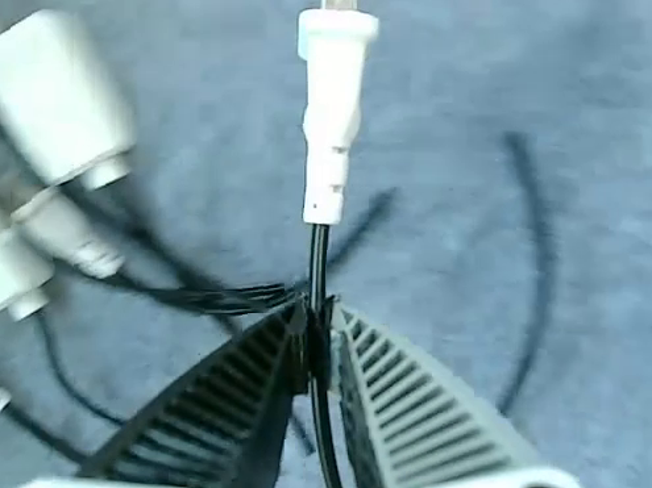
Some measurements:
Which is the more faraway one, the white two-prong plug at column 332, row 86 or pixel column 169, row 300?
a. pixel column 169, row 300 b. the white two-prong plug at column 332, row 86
a
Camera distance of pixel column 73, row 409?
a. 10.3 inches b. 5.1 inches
a
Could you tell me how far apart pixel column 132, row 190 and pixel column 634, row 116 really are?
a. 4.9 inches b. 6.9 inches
b
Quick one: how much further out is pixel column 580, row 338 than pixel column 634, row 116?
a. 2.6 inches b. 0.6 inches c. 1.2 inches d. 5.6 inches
c
